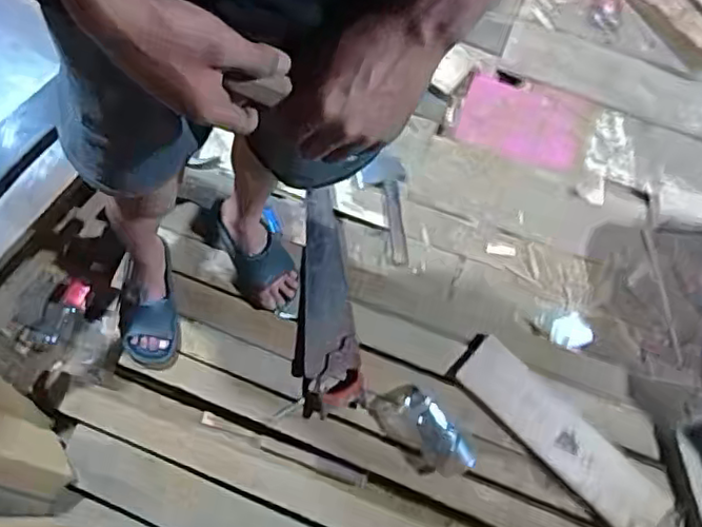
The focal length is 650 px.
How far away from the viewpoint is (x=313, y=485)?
1331 mm

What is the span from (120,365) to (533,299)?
3.035ft

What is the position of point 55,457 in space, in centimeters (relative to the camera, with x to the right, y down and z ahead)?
(-60.6, 40.0, 123.4)

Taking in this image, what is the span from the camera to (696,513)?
4.442 ft

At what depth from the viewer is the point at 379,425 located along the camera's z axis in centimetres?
129.1

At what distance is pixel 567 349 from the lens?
1513mm

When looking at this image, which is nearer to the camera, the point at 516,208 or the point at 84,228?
the point at 84,228

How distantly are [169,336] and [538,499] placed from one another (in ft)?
2.55

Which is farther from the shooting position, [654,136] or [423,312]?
[654,136]

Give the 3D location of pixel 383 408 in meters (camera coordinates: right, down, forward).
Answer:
(0.058, 0.288, 1.297)

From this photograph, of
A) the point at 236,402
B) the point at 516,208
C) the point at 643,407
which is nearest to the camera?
the point at 236,402

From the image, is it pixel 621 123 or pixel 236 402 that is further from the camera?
pixel 621 123

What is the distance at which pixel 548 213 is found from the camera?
5.401 ft

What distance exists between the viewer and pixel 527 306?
154.8 cm

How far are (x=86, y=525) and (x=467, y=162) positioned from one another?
118.7 cm

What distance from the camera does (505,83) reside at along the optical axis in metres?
1.75

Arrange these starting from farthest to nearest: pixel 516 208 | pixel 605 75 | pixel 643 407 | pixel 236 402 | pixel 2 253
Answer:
1. pixel 605 75
2. pixel 516 208
3. pixel 643 407
4. pixel 236 402
5. pixel 2 253

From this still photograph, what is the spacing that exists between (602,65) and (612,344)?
2.410ft

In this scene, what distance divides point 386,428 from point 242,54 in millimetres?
1005

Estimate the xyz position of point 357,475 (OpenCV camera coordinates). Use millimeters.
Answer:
(8, 437, 1333)

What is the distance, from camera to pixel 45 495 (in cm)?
118.5

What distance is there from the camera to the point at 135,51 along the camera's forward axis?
376mm

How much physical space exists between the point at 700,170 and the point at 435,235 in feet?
2.23
